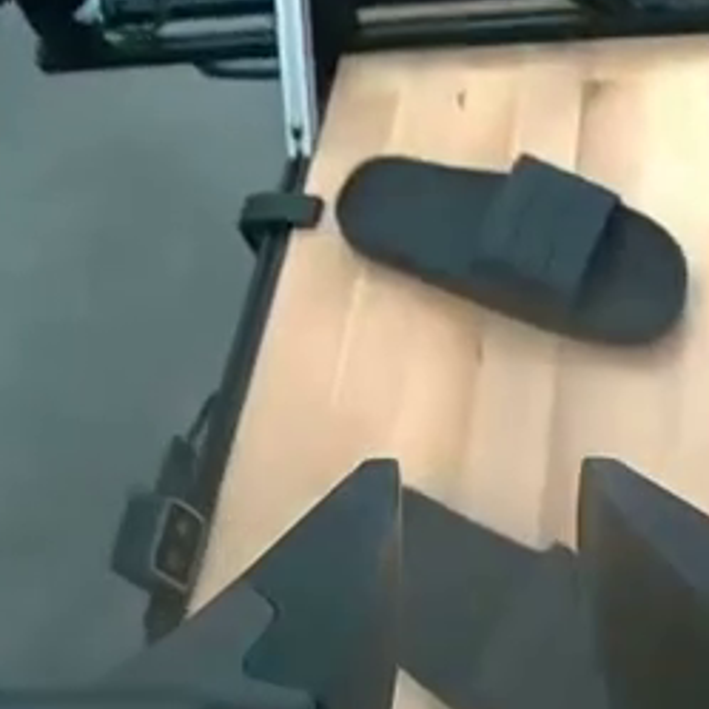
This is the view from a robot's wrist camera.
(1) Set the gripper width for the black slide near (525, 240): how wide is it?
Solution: 3.7 inches
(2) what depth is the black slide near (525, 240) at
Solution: 21.9 inches
